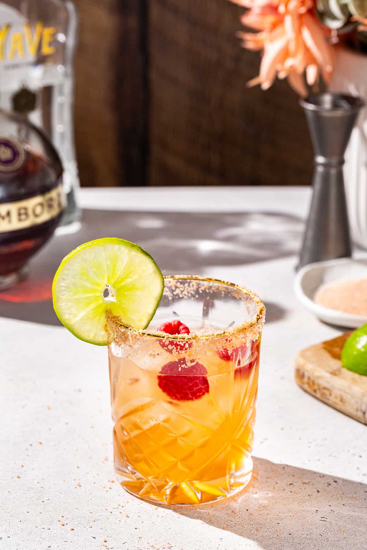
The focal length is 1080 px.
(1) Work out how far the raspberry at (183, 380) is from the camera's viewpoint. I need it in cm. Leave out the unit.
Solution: 53.1
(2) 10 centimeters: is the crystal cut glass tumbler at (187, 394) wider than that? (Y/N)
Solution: N
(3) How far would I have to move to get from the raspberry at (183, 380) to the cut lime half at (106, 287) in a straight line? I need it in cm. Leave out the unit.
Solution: 6.1
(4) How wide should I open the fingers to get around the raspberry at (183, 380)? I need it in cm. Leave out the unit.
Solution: 2.0
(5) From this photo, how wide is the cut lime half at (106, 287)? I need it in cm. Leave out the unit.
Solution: 5.6
